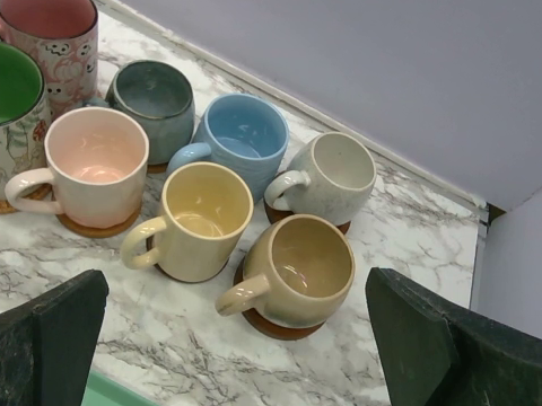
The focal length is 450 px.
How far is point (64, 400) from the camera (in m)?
0.115
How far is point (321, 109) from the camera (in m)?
0.649
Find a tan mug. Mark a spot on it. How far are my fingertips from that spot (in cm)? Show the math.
Where the fingertips would meet: at (235, 276), depth ~ 14.9 cm
Tan mug: at (300, 262), depth ~ 45.9 cm
Forward = object depth - fingertip depth = 45.9 - 14.9 = 31.0 cm
Right of the fingertips ~ 5.3 cm
Down from the fingertips ~ 2.3 cm
Total distance = sqrt(forward**2 + right**2 + down**2) = sqrt(31.0**2 + 5.3**2 + 2.3**2) = 31.5 cm
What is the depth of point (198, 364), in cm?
41.9
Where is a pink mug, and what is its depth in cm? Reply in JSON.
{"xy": [46, 17], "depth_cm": 44.1}
